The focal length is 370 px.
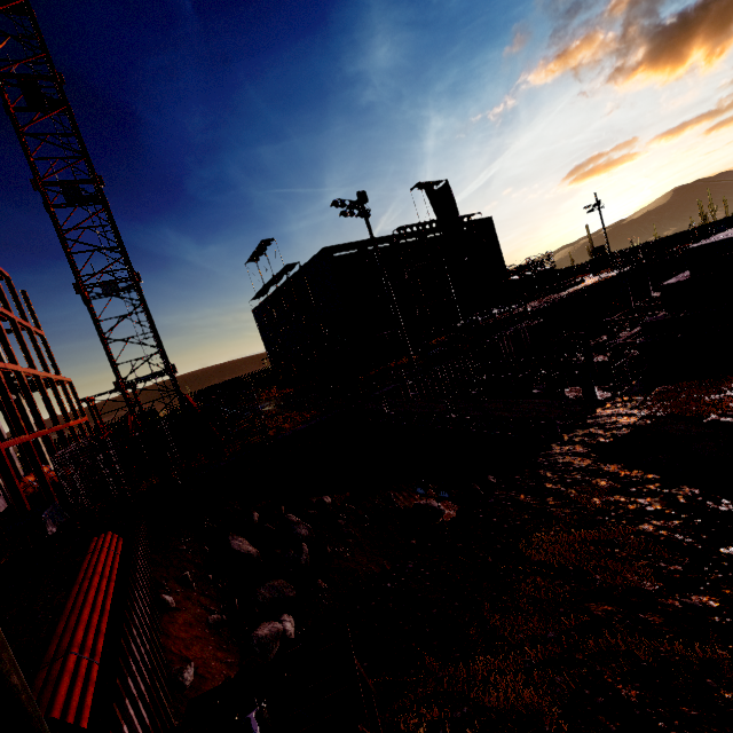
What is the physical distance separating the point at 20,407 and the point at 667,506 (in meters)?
45.4

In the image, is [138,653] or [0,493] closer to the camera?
[138,653]

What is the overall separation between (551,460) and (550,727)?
4963 millimetres

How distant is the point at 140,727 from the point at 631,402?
11481 mm

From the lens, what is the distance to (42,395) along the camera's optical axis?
2519 cm

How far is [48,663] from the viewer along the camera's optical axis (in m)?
5.10

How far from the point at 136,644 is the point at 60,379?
3366 centimetres

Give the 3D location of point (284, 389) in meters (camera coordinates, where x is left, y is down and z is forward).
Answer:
(8.13, 2.33, 36.38)

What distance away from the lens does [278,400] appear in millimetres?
32188

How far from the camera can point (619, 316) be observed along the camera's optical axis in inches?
1507

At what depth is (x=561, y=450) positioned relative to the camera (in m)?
7.74

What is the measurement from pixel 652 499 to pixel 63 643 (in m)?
8.91

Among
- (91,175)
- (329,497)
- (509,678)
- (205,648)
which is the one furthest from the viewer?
(91,175)

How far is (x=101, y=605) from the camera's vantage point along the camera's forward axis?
21.9 ft

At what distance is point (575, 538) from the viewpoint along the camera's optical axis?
16.9ft

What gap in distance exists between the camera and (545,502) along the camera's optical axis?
6145 millimetres

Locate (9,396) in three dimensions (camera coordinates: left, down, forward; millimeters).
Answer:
(17841, 1518, 18328)

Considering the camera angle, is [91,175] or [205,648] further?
[91,175]

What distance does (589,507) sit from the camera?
5.65 meters

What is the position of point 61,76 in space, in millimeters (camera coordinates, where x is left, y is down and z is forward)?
(14887, -14160, 17875)

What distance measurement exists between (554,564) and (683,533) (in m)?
1.61

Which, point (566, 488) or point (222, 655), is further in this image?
point (222, 655)

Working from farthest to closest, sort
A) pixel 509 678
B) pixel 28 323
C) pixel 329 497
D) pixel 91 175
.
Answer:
pixel 28 323, pixel 91 175, pixel 329 497, pixel 509 678
